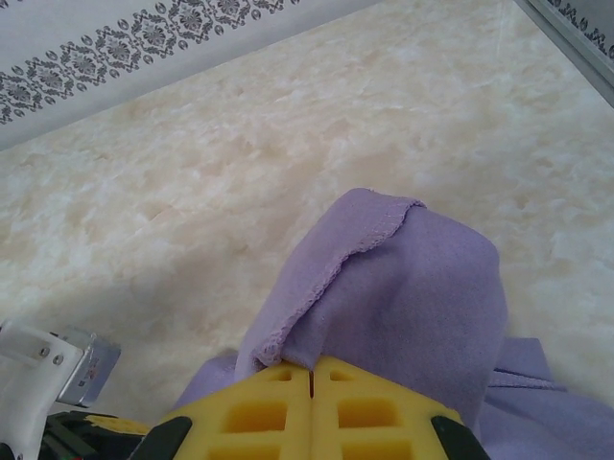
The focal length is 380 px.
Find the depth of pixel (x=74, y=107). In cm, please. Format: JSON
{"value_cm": 61.2}
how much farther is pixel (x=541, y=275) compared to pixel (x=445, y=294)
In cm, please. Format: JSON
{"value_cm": 17.9}
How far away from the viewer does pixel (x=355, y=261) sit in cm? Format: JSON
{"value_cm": 10.8}
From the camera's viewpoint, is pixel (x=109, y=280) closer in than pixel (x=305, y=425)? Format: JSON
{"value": false}
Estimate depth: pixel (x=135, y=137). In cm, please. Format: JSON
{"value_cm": 54.9}
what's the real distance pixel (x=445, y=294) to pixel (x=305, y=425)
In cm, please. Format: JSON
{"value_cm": 7.4}
